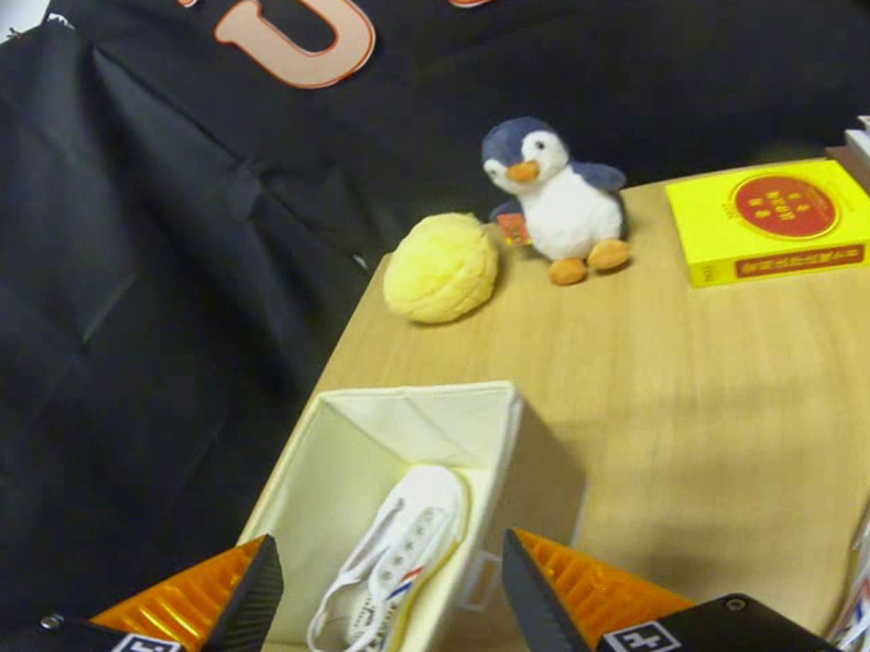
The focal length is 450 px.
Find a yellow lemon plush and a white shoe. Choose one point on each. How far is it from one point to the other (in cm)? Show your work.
Yellow lemon plush: pixel (443, 264), depth: about 50.8 cm
White shoe: pixel (413, 535), depth: about 35.0 cm
Difference across the image: about 30.3 cm
Depth difference = 50.8 - 35.0 = 15.8 cm
Total distance = sqrt(difference across the image^2 + depth difference^2) = sqrt(30.3^2 + 15.8^2) = 34.2 cm
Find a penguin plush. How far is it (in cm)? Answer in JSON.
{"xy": [564, 189], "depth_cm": 42.0}
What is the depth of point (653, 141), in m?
0.469
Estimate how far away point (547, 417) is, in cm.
39.7
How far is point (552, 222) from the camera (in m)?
0.444
